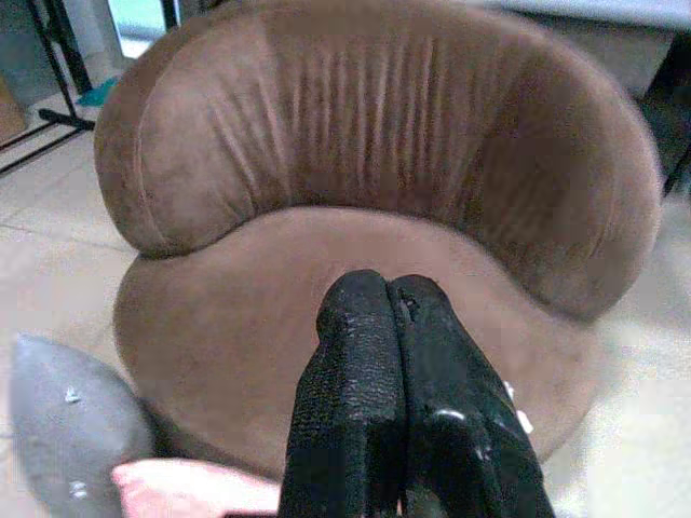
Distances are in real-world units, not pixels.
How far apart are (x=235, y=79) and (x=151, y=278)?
0.345 meters

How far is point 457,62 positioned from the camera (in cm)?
72.1

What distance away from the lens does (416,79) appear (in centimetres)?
73.9

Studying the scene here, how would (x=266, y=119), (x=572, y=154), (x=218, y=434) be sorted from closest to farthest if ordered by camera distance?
(x=218, y=434) → (x=572, y=154) → (x=266, y=119)

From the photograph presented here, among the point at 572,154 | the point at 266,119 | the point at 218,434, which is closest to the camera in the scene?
the point at 218,434

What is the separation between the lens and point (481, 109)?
72.2 centimetres

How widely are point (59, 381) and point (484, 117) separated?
0.719 meters

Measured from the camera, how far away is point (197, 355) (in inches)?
22.61

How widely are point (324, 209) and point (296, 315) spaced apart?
291mm

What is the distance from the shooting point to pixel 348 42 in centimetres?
73.6

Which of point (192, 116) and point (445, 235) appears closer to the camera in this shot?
point (192, 116)

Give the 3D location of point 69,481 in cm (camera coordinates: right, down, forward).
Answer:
(-32.2, 25.5, 50.5)

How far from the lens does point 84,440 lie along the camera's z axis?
1.631 feet

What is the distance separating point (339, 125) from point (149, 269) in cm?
39.9

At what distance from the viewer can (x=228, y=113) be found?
70.6 centimetres

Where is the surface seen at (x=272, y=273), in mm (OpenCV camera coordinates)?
(-119, 21, 686)

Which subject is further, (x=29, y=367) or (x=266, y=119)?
(x=266, y=119)

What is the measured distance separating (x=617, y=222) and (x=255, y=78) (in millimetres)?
584

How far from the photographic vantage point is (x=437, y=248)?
776 mm

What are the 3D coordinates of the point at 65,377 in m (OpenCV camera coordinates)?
(-0.355, 0.146, 0.548)

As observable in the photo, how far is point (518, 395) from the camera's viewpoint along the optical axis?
0.566 metres

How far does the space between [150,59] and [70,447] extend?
0.539 metres

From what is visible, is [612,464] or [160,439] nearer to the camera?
[160,439]
